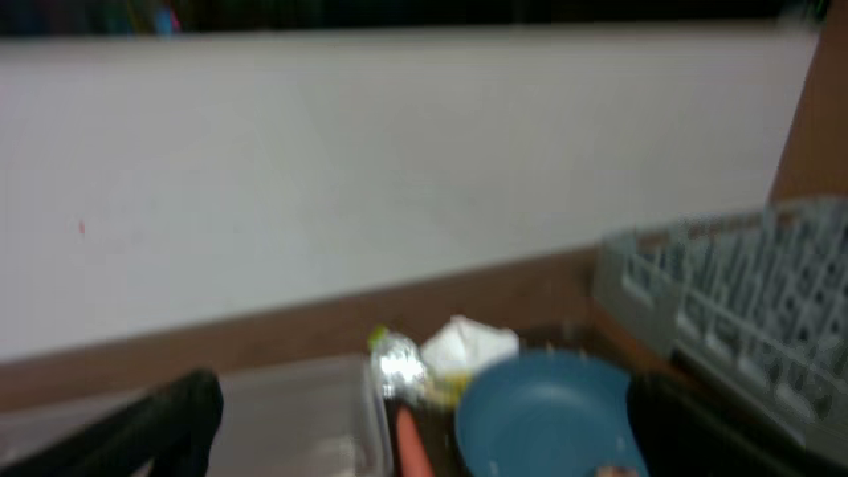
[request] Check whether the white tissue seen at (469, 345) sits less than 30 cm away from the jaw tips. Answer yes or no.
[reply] No.
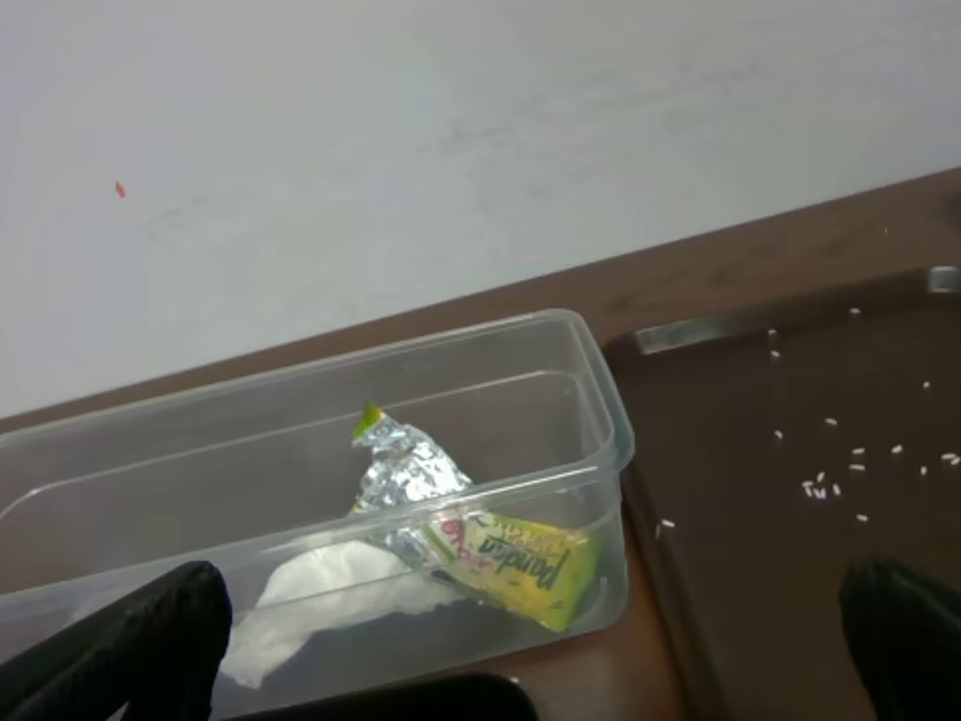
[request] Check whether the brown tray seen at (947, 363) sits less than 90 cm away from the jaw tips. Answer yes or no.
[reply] Yes.
